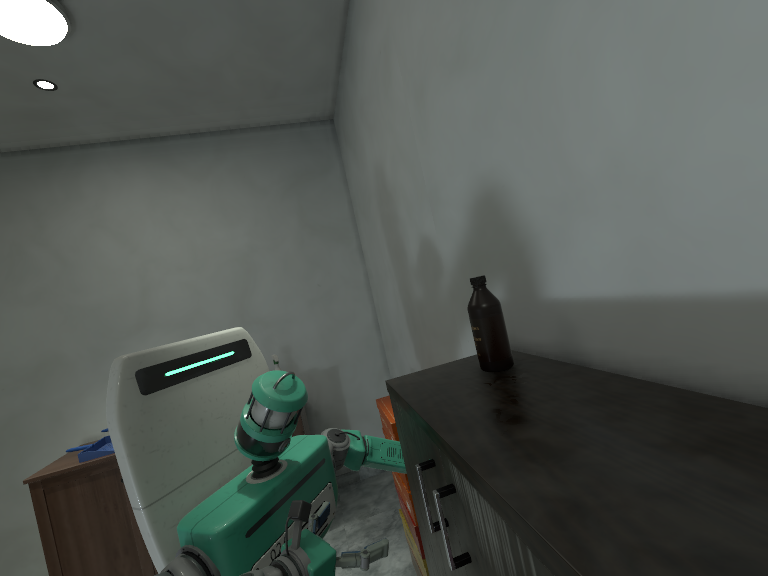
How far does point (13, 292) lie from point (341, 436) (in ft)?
8.077

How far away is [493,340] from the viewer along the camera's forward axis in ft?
2.321

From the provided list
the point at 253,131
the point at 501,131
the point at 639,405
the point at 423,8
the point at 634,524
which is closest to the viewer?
the point at 634,524

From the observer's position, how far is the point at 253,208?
8.064 feet

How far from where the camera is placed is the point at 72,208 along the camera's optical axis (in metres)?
2.208

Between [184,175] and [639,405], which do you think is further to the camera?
[184,175]

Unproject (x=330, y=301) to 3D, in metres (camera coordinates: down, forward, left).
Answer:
(0.103, 2.549, 0.407)

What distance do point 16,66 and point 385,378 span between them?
265.7 cm

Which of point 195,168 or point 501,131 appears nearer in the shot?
point 501,131

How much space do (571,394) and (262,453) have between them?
67.1 cm

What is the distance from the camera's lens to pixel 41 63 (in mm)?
1566

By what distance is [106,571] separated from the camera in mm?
1787

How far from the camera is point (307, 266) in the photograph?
8.280 ft

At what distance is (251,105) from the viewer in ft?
7.298

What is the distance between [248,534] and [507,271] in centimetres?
82.5

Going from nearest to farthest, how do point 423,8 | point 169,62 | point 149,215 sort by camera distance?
point 423,8
point 169,62
point 149,215

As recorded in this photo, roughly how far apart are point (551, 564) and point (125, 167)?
2959mm

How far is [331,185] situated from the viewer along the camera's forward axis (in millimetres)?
2592

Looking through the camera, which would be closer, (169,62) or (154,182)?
(169,62)

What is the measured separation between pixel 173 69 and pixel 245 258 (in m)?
1.153

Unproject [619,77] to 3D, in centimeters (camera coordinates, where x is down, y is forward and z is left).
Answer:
(-30.2, 48.1, -33.8)

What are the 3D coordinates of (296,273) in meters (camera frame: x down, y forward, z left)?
(-0.108, 2.504, 0.653)

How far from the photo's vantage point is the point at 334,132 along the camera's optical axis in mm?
2616
